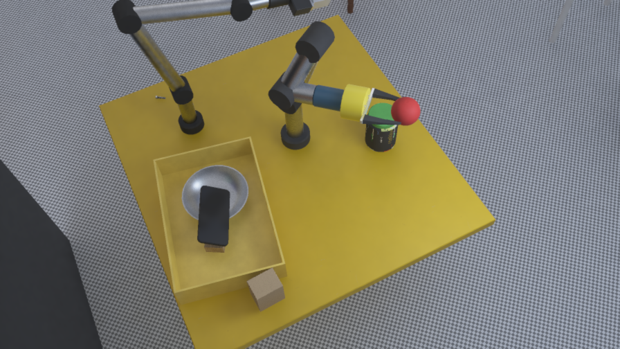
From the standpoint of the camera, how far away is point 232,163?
161.4 cm

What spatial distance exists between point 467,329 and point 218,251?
3.151 feet

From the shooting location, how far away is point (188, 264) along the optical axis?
1.456 meters

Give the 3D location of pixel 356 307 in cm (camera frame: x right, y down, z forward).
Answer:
(16.0, 45.5, 202.3)

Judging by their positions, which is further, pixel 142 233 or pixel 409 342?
pixel 142 233

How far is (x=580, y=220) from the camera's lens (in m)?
2.172

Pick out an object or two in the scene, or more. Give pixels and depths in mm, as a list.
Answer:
- phone [214,216]: 1459 mm
- jar [380,133]: 1544 mm
- bowl [216,180]: 1574 mm
- box [266,289]: 1334 mm

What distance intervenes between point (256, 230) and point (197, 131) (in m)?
0.358

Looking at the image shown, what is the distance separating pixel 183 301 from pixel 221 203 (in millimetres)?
255

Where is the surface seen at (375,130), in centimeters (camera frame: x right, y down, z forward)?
(17.0, -11.4, 154.0)

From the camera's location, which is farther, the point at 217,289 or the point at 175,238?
the point at 175,238

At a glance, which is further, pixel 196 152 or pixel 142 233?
pixel 142 233

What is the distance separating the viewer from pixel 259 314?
54.54 inches

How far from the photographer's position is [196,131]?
166.3 cm

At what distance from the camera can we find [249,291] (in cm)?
141.7

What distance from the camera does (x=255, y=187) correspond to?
157.0 cm

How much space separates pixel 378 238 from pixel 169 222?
53.2 cm

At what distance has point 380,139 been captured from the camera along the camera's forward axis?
1565mm
